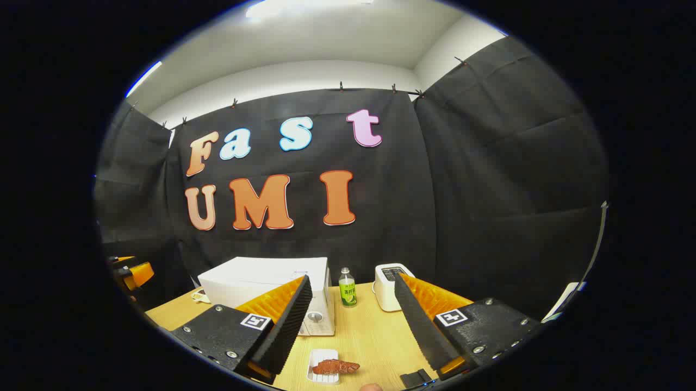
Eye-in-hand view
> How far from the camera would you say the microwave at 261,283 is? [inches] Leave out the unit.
15.7
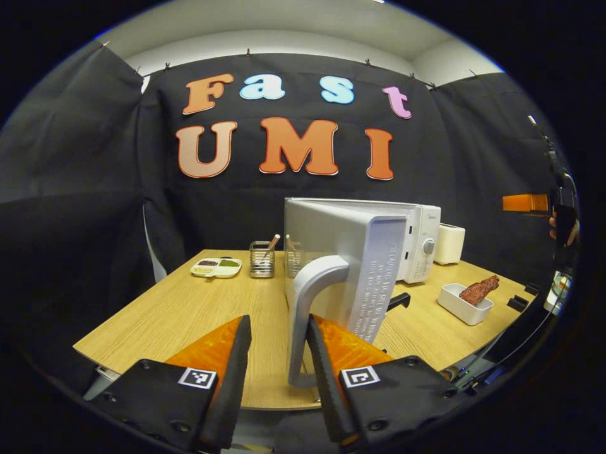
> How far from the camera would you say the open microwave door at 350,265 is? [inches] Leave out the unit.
5.0
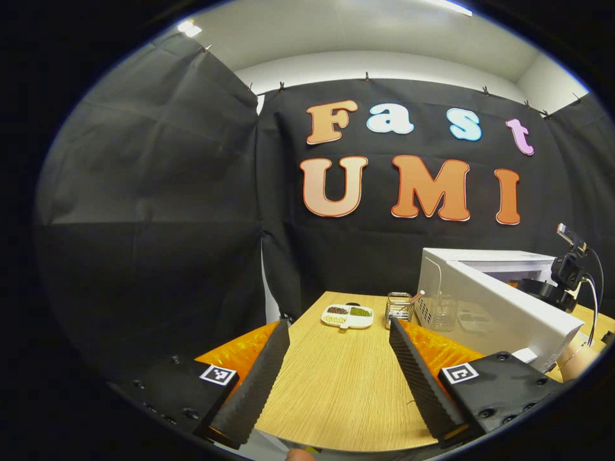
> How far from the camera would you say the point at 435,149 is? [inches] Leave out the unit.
30.0
